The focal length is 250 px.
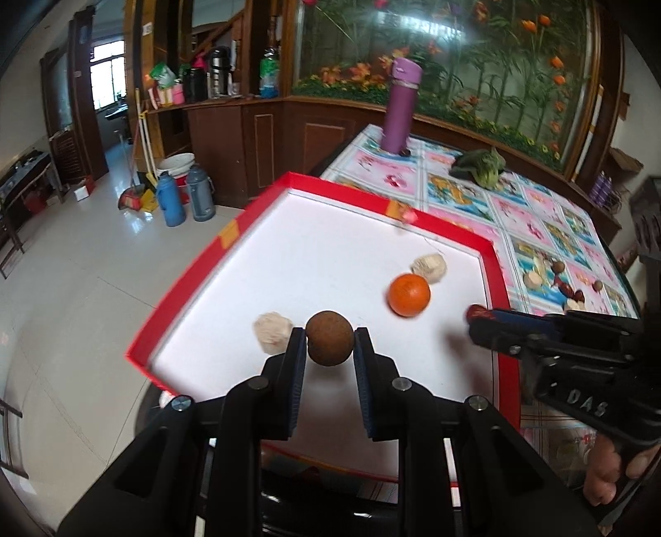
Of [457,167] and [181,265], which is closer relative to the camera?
[457,167]

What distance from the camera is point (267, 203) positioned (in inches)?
9.94

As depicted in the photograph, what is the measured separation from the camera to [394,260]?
23.6 centimetres

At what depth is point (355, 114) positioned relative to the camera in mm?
1107

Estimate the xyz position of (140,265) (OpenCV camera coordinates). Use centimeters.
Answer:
(-104.6, -3.6, 113.7)

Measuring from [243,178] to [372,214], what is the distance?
1.322 m

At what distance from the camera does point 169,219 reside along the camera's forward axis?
1.341m

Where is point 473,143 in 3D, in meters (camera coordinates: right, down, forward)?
(0.743, -0.660, 1.021)

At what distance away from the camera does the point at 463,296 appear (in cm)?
21.6

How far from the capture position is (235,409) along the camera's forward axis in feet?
0.209

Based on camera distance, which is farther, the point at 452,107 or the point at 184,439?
the point at 452,107

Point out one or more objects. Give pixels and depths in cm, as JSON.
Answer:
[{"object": "brown round fruit", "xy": [329, 338], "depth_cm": 11.0}, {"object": "red-rimmed tray", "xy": [507, 378], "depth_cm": 14.5}]

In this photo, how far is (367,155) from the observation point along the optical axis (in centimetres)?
45.0

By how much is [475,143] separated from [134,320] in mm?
1868

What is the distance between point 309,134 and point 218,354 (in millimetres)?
1363

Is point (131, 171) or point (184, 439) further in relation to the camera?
point (131, 171)

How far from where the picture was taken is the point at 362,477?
0.101m

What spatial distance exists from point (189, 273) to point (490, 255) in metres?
0.292
